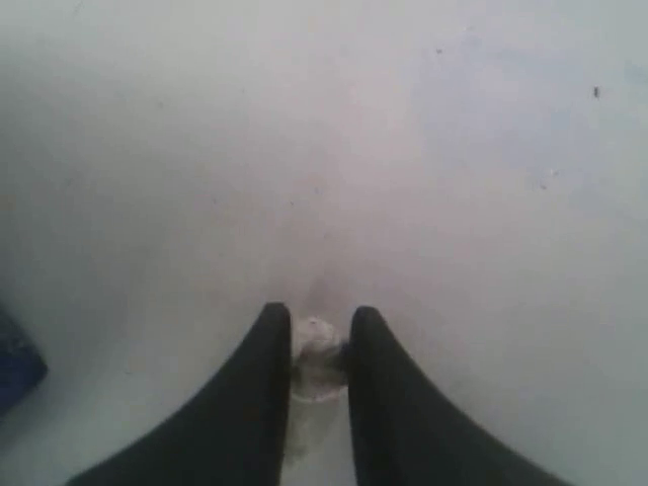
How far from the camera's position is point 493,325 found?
0.420 ft

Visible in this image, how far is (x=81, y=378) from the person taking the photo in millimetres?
131

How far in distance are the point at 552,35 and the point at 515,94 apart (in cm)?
2.0

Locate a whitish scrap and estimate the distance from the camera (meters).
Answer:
[317, 354], 0.120 meters

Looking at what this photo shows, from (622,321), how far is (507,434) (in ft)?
0.133

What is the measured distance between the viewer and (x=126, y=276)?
0.442ft

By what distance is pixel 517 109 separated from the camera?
136 millimetres

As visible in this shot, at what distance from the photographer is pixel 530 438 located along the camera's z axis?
124 millimetres

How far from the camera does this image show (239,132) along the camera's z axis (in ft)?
0.455

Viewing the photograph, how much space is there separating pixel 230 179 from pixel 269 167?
1.1 centimetres

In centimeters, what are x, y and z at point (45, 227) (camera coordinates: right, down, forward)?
(-7.6, 0.2, 13.8)

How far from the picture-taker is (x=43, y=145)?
0.463ft

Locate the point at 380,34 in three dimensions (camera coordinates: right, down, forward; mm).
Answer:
(16, -52, 141)

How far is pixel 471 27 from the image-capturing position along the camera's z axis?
0.458 ft

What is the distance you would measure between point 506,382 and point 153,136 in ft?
0.374
